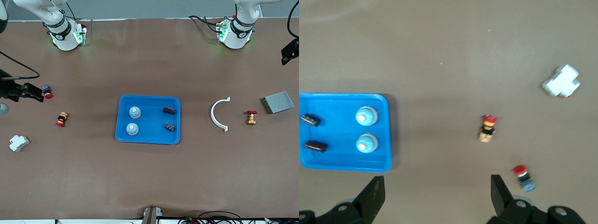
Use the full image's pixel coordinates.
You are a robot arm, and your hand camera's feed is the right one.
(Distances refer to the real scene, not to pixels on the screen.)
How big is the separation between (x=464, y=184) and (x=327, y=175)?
19.84 inches

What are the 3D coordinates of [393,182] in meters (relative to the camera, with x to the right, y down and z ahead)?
(-0.199, 0.246, 0.636)

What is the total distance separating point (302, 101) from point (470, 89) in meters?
0.562

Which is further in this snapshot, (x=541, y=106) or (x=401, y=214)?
(x=401, y=214)

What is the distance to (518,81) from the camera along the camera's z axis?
0.533 metres

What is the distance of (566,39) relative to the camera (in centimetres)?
49.8

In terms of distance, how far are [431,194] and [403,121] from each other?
0.898ft

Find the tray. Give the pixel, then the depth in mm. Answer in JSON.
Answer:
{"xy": [339, 135], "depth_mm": 623}

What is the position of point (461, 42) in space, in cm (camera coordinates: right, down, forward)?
(3.6, -20.4, 52.9)

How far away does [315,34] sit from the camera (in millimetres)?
569

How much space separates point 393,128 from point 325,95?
23.8 centimetres

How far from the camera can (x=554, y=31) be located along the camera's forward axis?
49.8cm

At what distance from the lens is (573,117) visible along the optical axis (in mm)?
534

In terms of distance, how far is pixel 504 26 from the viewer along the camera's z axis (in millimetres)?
508

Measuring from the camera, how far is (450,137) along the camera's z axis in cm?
58.5

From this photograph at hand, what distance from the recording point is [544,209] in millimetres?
596

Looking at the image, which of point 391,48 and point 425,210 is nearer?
point 391,48

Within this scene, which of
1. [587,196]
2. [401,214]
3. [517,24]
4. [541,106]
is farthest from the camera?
[401,214]
